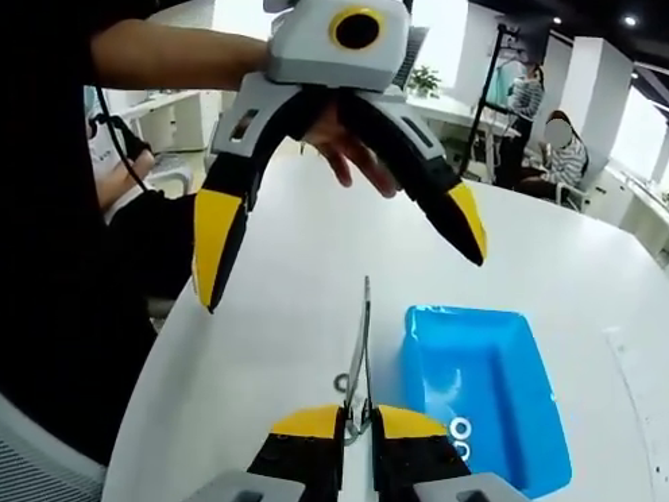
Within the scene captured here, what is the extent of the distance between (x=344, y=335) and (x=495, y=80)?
183.4 centimetres

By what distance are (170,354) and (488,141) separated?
2.282m

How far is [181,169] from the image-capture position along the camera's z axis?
0.943 metres

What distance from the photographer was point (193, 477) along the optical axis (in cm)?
14.4

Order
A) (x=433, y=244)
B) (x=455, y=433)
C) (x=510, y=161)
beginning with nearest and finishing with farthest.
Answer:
(x=455, y=433) → (x=433, y=244) → (x=510, y=161)

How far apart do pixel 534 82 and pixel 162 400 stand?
2.301 m

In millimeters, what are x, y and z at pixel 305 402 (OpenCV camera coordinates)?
(-26, 121, 206)

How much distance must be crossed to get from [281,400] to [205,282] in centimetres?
14.3

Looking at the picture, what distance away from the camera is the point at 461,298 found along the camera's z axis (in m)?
0.309

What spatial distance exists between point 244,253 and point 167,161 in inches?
121.33

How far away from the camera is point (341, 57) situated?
0.130m

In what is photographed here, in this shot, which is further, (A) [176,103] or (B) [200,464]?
(A) [176,103]

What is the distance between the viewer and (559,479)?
10.1cm

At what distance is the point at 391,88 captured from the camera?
6.74 inches

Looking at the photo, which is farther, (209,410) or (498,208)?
(498,208)

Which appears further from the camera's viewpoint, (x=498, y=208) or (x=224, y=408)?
(x=498, y=208)

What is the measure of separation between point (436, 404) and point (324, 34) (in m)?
0.274

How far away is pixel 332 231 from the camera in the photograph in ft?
1.314

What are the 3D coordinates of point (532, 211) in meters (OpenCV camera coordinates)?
(0.451, -0.104, 0.541)

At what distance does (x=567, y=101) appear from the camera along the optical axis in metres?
2.571

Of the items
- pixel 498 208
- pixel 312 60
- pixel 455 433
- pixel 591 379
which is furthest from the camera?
pixel 498 208

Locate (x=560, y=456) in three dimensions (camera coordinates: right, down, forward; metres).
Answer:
(0.161, 0.146, 0.115)

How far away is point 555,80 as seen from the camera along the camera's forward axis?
258.1cm
